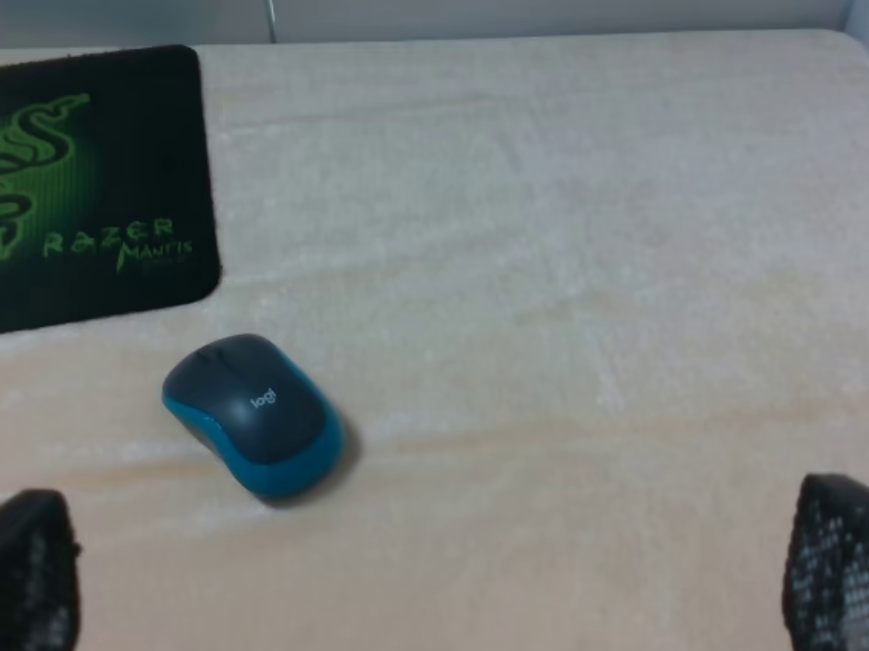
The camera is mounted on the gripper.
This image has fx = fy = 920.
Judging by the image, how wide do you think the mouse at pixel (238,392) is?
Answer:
Just about 5.3 centimeters.
